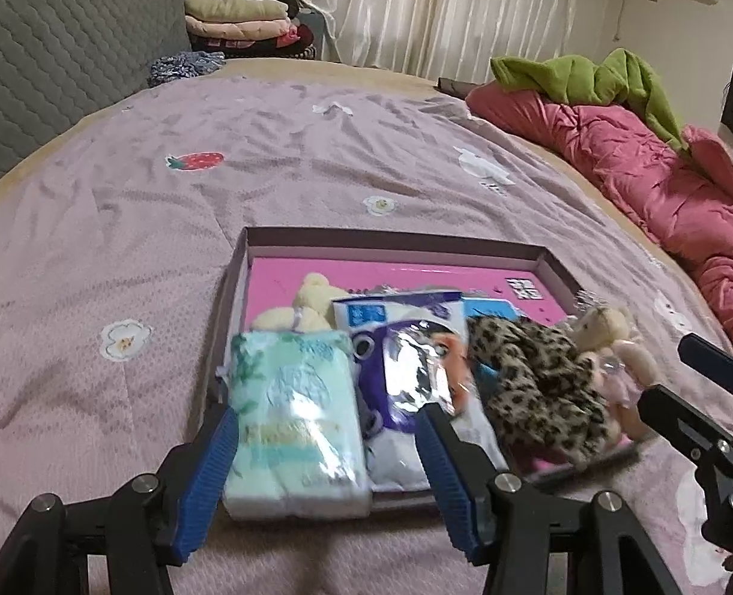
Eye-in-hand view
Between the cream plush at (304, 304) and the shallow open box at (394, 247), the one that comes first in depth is the cream plush.
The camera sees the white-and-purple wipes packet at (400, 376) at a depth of 171 millimeters.
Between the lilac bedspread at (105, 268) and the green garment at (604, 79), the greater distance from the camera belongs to the green garment.
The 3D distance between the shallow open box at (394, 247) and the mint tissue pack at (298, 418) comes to 223 millimeters.
